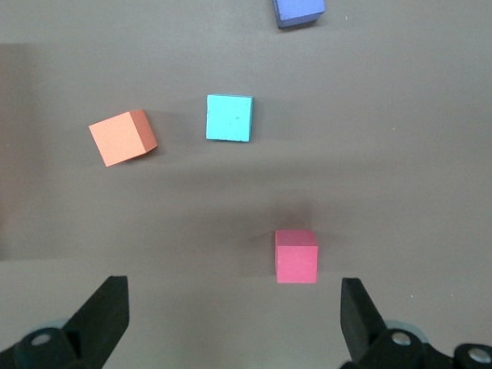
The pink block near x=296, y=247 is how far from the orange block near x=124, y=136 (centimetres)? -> approx. 28.5 centimetres
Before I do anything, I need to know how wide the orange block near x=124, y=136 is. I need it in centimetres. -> approx. 7.8 centimetres
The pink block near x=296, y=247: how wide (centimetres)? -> approx. 6.0 centimetres
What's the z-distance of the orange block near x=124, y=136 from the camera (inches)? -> approx. 19.0 inches
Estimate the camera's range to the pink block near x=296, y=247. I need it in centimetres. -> approx. 51.8 centimetres
